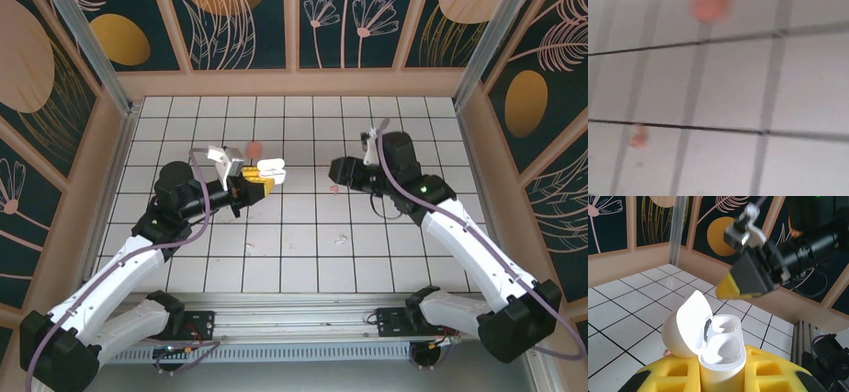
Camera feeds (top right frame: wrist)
From where the picture was taken, the tiles @ (817, 178) is about 13.0 in away.
Between the point at (593, 116) and the tiles @ (817, 178), the distance is 13.3 in.
Out of the point at (597, 189) and the point at (690, 192), the one further from the camera is the point at (597, 189).
The straight-line distance between the point at (818, 161) and the point at (824, 133) is 1.0 in.
Comparing how far the point at (818, 161) and the point at (640, 140) are from the camera, the farther is the point at (640, 140).
Looking at the point at (824, 133) and the point at (678, 96), the one further back is the point at (678, 96).
